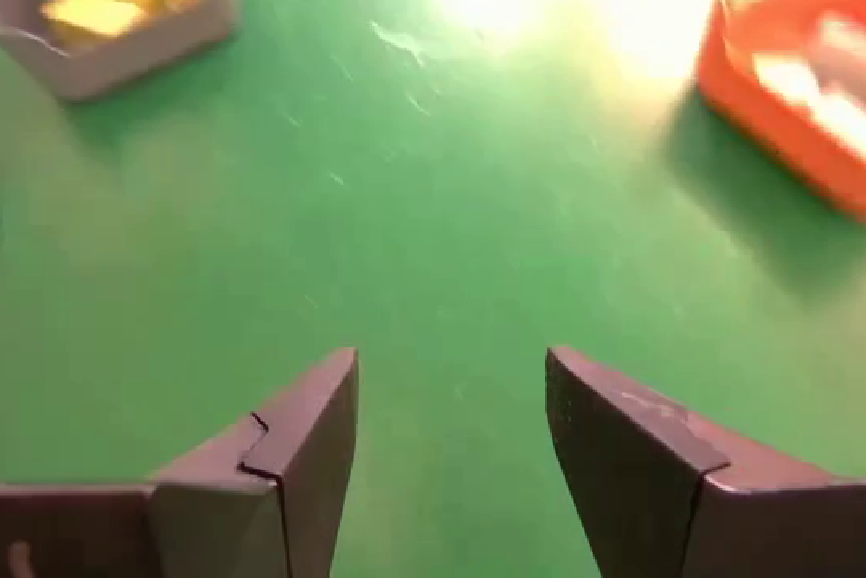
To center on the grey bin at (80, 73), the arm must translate left.
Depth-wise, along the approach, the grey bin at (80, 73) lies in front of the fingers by 24.9 cm.
